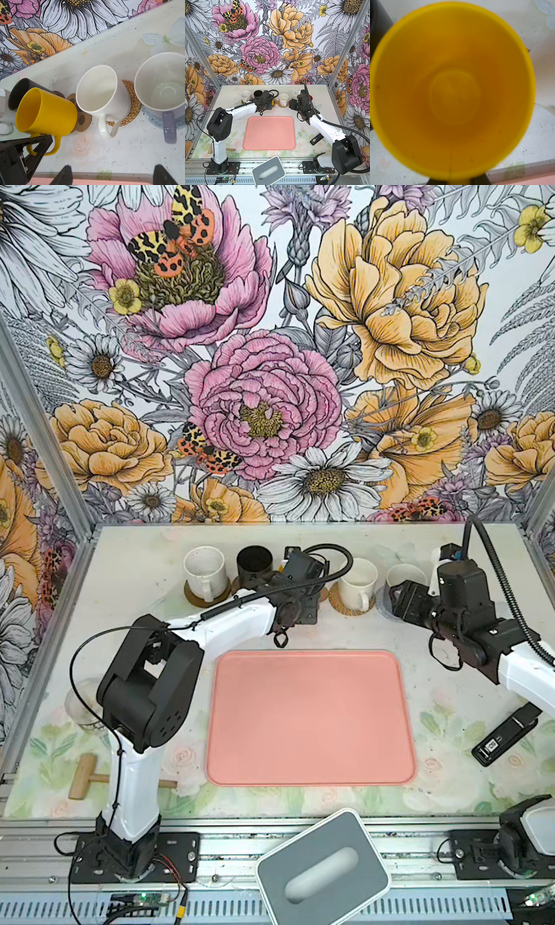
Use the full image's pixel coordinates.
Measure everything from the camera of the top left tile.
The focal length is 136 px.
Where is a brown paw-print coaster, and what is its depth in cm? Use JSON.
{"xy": [83, 120], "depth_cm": 34.3}
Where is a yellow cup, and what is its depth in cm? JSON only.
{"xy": [46, 111], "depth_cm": 24.5}
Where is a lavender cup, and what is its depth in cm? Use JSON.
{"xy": [165, 84], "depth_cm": 27.2}
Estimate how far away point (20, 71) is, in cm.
61.2
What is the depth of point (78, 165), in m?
0.311
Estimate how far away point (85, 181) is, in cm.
28.4
